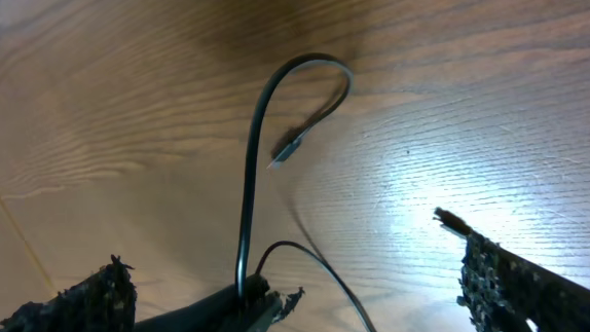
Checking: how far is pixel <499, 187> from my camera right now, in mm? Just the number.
252
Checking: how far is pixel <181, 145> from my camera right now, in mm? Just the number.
382
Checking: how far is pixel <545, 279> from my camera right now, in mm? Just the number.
70
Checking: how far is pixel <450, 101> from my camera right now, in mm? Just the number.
243
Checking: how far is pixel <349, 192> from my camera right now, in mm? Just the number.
309
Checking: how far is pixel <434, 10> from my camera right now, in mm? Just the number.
225
